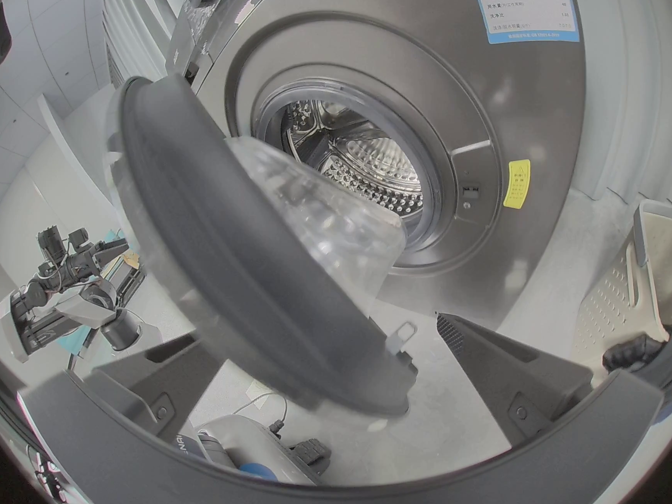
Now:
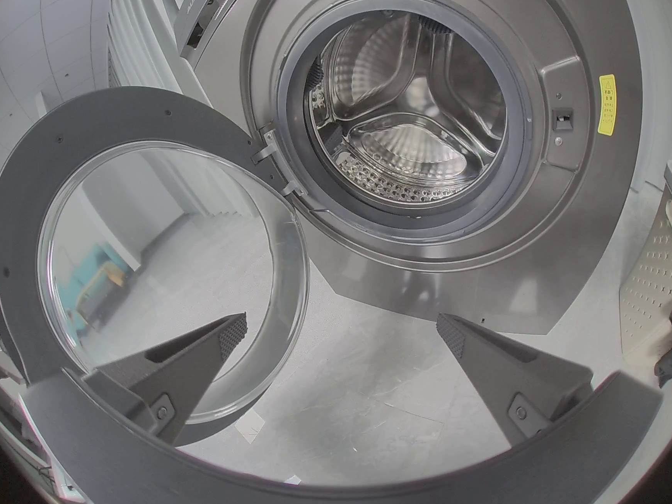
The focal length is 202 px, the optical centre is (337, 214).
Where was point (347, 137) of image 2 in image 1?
[334, 144]
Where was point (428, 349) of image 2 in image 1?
[394, 329]
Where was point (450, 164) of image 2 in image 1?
hidden
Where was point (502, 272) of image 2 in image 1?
[437, 281]
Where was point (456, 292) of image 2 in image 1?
[407, 288]
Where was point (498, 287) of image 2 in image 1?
[437, 290]
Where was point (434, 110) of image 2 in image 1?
hidden
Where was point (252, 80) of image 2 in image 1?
[239, 125]
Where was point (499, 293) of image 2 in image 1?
[440, 295]
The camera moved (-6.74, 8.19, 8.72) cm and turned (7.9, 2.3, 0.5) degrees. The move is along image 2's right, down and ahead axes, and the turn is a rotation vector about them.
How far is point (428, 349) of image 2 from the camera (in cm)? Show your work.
In image 1: (394, 329)
Lens distortion: too large to triangulate
Estimated depth ≈ 39.8 cm
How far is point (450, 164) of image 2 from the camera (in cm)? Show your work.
In image 1: hidden, so can't triangulate
Estimated depth ≈ 44.2 cm
